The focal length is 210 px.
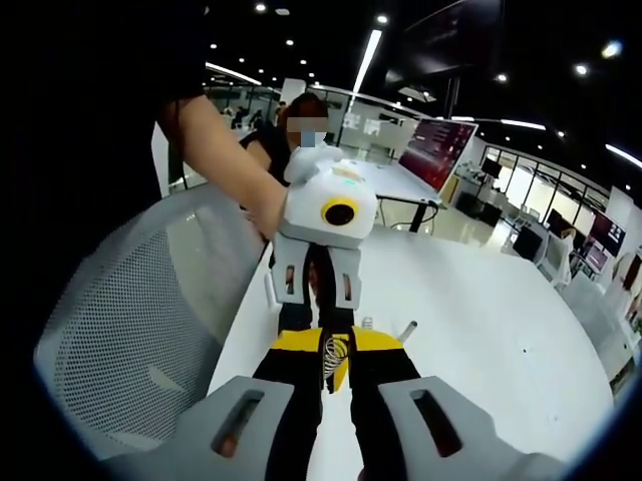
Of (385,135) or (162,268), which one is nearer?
(162,268)

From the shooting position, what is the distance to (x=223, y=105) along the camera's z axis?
4369mm

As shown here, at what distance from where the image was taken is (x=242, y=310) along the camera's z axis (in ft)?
0.95

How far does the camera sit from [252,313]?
0.952 feet

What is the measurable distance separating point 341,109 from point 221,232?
19.054 ft

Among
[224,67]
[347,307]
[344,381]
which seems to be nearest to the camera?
[347,307]

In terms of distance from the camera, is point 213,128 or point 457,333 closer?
point 213,128

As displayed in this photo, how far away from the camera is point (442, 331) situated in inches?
12.72

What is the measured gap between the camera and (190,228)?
0.25 m

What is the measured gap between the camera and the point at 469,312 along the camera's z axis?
37.5 cm

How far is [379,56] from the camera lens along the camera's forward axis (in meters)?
3.02

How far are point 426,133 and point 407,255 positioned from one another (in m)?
0.43

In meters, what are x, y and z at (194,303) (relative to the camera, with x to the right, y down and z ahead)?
(-0.178, 0.088, 0.229)

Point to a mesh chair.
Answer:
(130, 311)

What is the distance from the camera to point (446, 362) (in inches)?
10.29

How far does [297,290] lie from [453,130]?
0.60 metres

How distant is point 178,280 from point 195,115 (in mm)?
232

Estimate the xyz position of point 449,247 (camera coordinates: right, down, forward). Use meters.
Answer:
(0.415, 0.036, 0.651)
